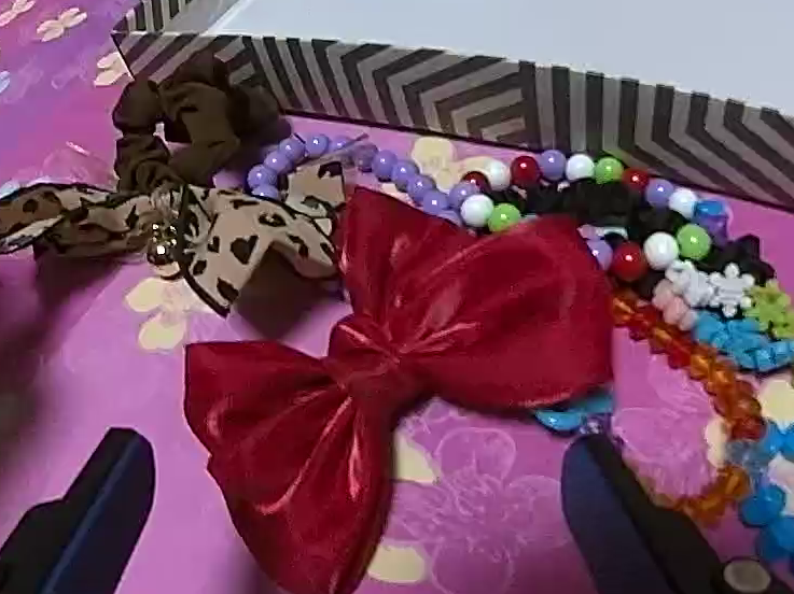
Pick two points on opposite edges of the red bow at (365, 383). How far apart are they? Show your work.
True size ≈ 10.5 cm
Edges: (226, 500), (563, 217)
Size in the image = √((563 − 226)² + (500 − 217)²) = 440 px
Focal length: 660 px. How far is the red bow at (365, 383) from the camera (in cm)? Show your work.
Depth = focal length × true size ÷ size in the image = 660 × 10.5 ÷ 440 = 15.8 cm
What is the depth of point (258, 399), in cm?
15.1
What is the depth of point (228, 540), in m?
0.154
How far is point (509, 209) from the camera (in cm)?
17.4
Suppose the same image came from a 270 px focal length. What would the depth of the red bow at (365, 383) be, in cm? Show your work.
Depth = focal length × true size ÷ size in the image = 270 × 10.5 ÷ 440 = 6.4 cm
